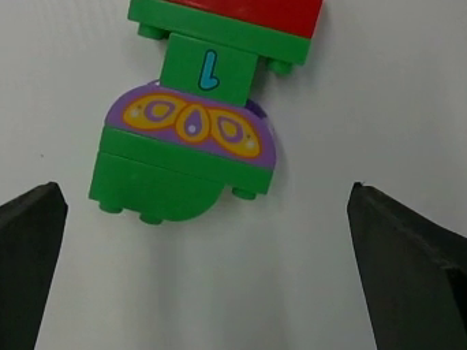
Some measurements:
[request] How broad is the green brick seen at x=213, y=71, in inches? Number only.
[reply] 0.7
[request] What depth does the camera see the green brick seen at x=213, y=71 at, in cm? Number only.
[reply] 18.6
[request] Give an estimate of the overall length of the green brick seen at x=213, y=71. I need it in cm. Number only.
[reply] 3.1
